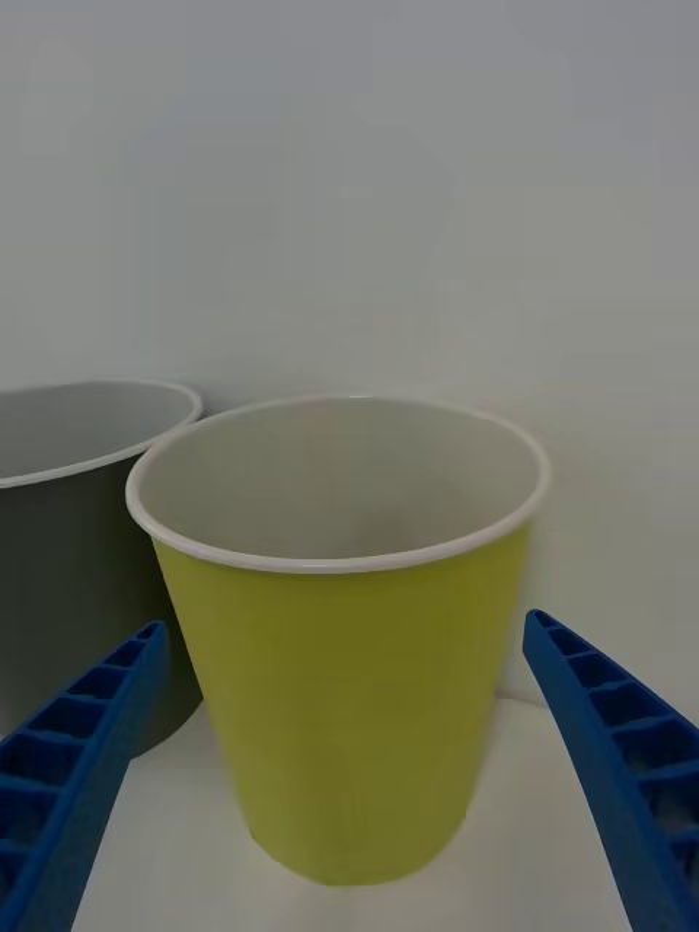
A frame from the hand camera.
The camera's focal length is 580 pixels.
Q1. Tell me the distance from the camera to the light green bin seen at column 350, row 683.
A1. 9.3 inches.

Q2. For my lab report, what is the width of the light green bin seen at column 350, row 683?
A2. 6.8 inches.

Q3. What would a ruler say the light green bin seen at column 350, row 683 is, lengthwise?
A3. 10.9 inches.

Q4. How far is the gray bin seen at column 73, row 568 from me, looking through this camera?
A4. 12.4 inches.

